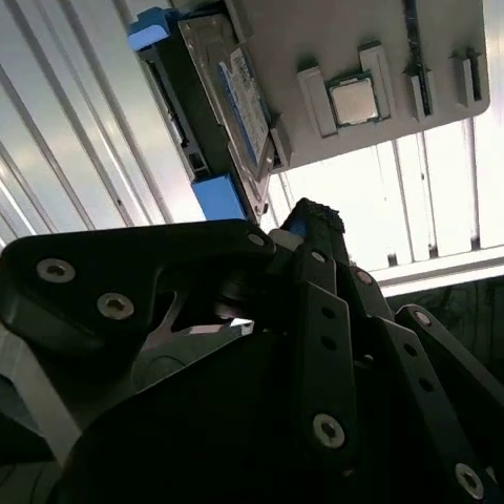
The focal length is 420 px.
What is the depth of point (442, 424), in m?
0.07
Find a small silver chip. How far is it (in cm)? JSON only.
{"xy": [354, 100], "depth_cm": 31.8}
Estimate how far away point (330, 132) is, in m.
0.33
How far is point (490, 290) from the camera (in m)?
1.42
